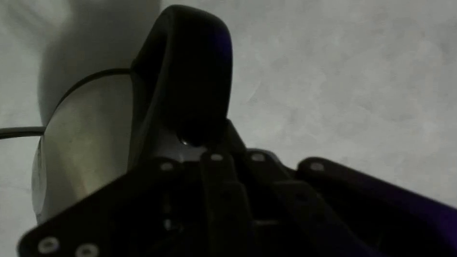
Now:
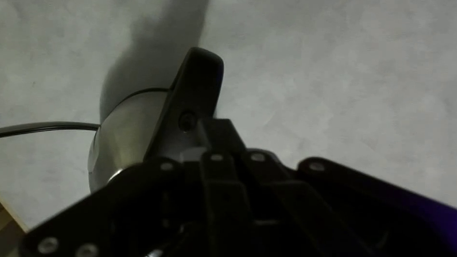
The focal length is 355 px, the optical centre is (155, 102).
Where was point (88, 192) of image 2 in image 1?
[42, 214]
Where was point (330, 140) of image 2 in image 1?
[324, 107]
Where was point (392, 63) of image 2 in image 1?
[386, 7]
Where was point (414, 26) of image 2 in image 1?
out of view
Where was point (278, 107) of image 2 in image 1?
[263, 75]
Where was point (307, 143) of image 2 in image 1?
[298, 115]
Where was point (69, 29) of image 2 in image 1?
out of view
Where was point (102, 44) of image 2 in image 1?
[29, 17]
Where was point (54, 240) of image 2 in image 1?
on the gripper
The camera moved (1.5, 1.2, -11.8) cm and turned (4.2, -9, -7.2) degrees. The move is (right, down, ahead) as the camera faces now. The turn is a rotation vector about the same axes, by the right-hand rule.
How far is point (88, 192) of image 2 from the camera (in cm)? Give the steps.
In image 1: (42, 214)
Lens distortion: small
Corrected for the turn = (42, 214) rotated by (-4.2, 9, 7.2) degrees = (85, 227)
Parallax in y = 227 - 192 = 35 px
Pixels from centre = 227 - 102 = 125 px
Depth = (focal length * move down - pixels from centre * move ahead) / parallax = (355 * 1.2 - 125 * (-11.8)) / 35 = (426 - (-1475)) / 35 = 1901 / 35 = 54.3 cm
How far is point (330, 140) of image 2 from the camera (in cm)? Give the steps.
In image 1: (324, 107)
Lens distortion: small
Corrected for the turn = (324, 107) rotated by (-4.2, 9, 7.2) degrees = (396, 162)
Parallax in x = 396 - 330 = 66 px
Pixels from centre = 396 - 155 = 241 px
Depth = (focal length * move right - pixels from centre * move ahead) / parallax = (355 * 1.5 - 241 * (-11.8)) / 66 = (532.5 - (-2843.8)) / 66 = 3376.3 / 66 = 51.2 cm
